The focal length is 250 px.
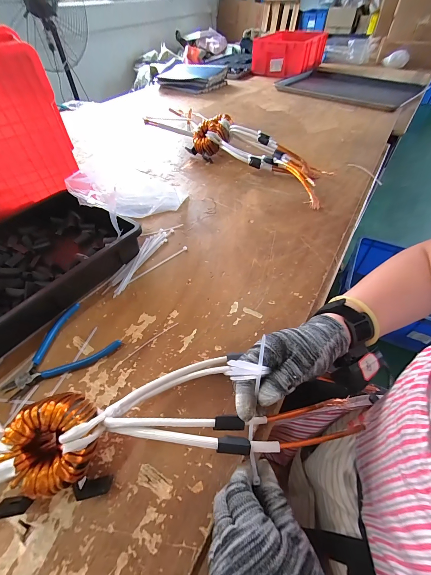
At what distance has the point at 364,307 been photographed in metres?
0.31

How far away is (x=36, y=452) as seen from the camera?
24.6 centimetres

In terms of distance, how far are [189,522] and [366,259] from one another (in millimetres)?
1352

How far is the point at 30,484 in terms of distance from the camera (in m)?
0.23

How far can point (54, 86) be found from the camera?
1838mm

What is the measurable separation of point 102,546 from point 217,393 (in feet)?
0.58

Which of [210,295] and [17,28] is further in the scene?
[17,28]

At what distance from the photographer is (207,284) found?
1.470ft

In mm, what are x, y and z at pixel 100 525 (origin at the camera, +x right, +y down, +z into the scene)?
(-114, 235, 250)

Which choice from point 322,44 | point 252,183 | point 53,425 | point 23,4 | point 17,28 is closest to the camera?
point 53,425

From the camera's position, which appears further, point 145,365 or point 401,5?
point 401,5

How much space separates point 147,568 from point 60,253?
486 mm

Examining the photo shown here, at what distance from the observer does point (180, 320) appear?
1.316ft

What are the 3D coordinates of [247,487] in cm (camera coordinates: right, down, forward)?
(2.7, 17.1, 21.6)

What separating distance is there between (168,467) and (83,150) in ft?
3.06

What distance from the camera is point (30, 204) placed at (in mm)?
528

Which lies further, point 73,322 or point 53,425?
point 73,322

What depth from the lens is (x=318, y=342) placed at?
26.5 cm

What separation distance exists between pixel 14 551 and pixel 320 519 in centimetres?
35.0

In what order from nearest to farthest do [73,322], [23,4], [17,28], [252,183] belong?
[73,322] < [252,183] < [23,4] < [17,28]

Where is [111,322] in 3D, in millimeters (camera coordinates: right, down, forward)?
(-165, 55, 402)

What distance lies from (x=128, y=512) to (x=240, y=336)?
23.5 cm

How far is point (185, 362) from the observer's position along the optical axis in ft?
1.17
